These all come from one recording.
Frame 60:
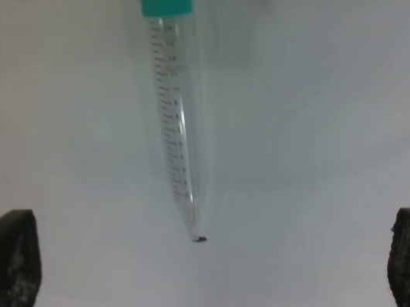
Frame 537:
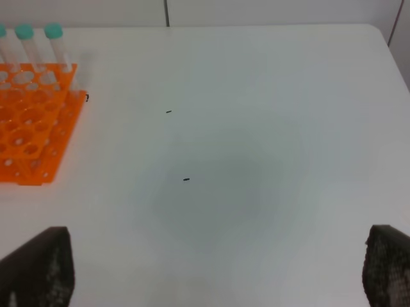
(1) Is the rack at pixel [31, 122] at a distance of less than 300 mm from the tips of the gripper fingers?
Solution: no
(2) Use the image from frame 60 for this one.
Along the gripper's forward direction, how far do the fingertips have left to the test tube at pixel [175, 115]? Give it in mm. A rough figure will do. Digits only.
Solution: 108
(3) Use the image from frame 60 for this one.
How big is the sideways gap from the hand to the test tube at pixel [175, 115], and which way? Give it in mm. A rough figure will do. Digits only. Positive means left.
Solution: +14
